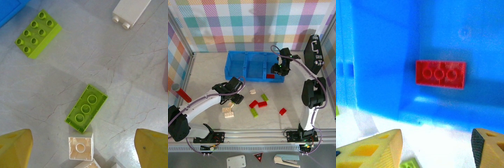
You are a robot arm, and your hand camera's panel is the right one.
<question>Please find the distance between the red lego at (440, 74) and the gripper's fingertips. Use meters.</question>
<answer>0.097 meters.</answer>
